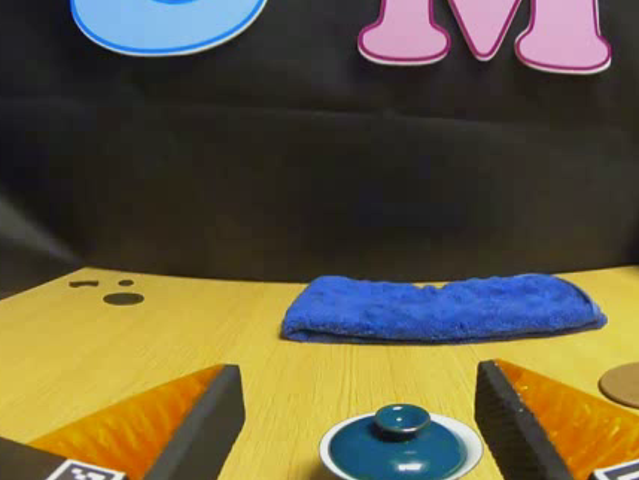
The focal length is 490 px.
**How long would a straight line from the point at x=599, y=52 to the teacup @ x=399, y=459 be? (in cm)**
They're about 64.7 cm apart.

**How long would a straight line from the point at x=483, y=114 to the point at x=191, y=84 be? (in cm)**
They're about 39.5 cm apart.

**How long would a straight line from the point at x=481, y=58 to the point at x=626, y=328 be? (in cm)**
They're about 42.8 cm apart.

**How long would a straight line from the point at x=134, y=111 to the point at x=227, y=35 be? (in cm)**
They're about 17.3 cm apart.

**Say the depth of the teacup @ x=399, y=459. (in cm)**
Close to 20.5 cm.

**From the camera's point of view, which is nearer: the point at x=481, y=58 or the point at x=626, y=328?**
The point at x=626, y=328 is closer to the camera.

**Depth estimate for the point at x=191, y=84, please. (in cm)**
Depth: 57.9 cm.

